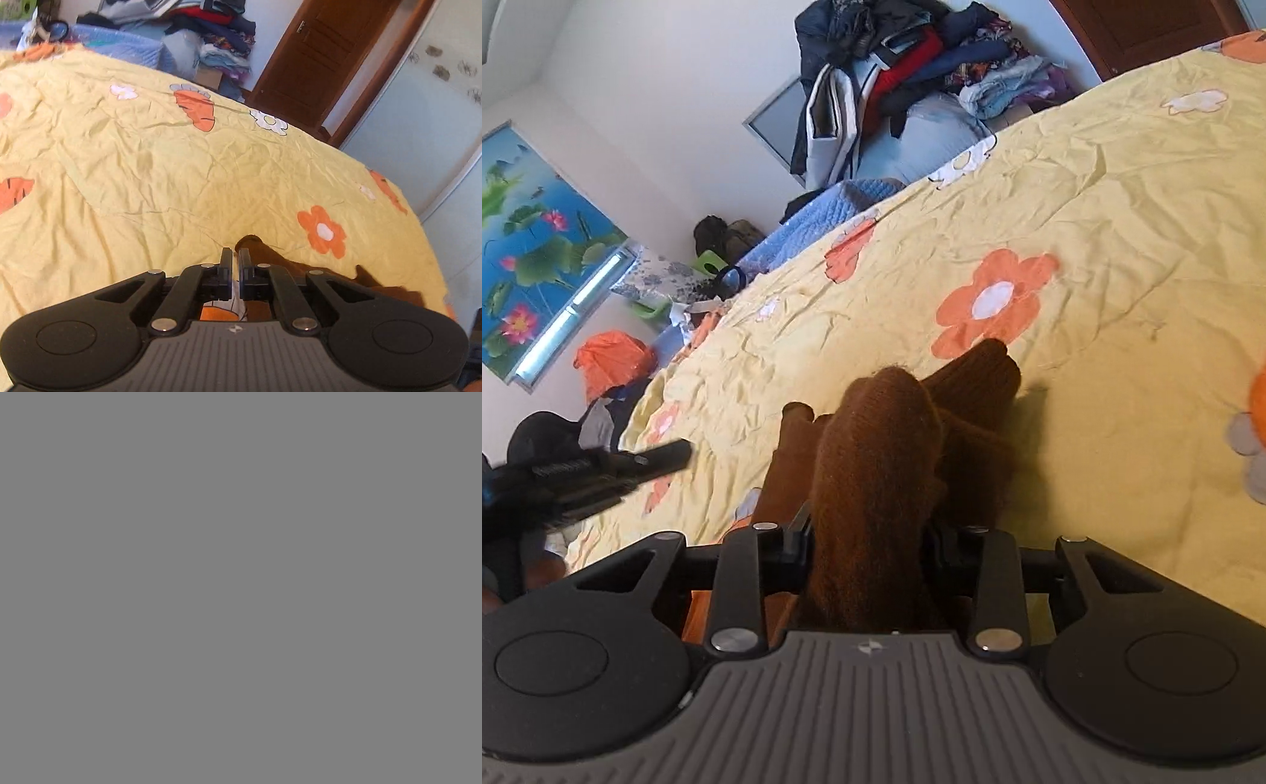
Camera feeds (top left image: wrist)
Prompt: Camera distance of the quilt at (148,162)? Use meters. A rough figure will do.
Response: 0.29

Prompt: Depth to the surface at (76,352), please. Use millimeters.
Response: 39

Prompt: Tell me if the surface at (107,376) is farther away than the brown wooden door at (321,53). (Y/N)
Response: N

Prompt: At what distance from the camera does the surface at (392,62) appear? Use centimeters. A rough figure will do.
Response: 105

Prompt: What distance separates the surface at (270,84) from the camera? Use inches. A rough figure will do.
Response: 86

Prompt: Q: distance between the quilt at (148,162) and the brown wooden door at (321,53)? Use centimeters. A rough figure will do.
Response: 237

